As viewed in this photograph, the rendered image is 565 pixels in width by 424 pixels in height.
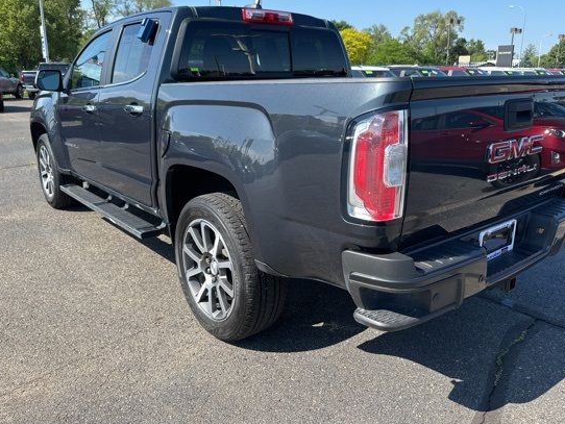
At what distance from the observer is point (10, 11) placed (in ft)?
128

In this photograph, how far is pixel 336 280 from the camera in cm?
235

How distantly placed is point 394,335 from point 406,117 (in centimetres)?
162

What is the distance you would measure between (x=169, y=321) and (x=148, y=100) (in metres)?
1.46

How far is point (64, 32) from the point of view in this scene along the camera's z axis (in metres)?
46.3

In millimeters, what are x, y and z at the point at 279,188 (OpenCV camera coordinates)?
(-12, -114, 2397)

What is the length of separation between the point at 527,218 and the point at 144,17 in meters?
2.98

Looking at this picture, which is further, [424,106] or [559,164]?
[559,164]

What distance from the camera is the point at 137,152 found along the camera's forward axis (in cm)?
362

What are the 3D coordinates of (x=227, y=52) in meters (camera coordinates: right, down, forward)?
(-0.40, -1.15, 3.63)

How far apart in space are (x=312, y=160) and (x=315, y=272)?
0.55 metres

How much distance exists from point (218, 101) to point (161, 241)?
2.37m

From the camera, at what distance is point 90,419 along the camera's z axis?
7.99 feet

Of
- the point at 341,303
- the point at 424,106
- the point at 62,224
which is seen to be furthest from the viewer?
the point at 62,224

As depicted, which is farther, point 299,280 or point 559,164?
point 299,280

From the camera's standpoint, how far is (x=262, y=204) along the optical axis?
2.51 m

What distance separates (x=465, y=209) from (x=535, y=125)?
675 millimetres

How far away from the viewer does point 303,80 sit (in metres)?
2.31

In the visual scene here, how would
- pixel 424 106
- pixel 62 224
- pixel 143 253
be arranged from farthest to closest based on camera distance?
pixel 62 224, pixel 143 253, pixel 424 106

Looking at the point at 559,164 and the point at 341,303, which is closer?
the point at 559,164

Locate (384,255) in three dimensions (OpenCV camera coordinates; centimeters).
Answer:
(43, 19, 216)

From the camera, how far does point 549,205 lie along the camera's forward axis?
3.03m

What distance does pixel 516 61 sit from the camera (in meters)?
50.8
